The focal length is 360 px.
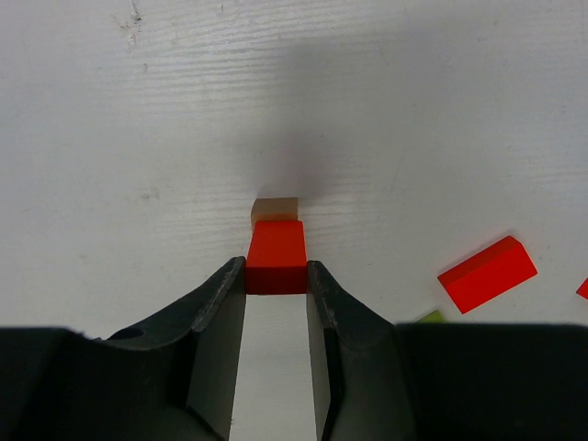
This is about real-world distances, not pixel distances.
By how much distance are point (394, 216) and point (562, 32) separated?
0.119 m

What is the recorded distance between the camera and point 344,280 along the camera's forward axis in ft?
0.742

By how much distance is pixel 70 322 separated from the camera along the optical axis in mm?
240

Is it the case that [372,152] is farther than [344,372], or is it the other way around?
[372,152]

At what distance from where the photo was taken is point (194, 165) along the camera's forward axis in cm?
19.8

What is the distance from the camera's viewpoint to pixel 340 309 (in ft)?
0.296

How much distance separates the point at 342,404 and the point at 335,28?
168 mm

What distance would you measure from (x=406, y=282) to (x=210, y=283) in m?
0.152

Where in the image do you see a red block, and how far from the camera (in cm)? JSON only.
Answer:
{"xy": [276, 255], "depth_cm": 14.9}

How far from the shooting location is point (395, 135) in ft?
0.626

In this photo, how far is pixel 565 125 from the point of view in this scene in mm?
188

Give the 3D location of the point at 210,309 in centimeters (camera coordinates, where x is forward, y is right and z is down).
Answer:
(9.0, -2.0, 2.1)

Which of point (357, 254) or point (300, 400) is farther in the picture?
point (300, 400)

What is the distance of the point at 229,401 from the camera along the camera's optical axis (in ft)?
0.344

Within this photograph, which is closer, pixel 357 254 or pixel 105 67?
pixel 105 67

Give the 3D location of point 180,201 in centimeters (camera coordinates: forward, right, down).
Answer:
(20.6, -6.3, -1.4)

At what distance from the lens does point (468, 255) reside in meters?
0.219

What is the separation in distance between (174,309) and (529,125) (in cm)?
19.9
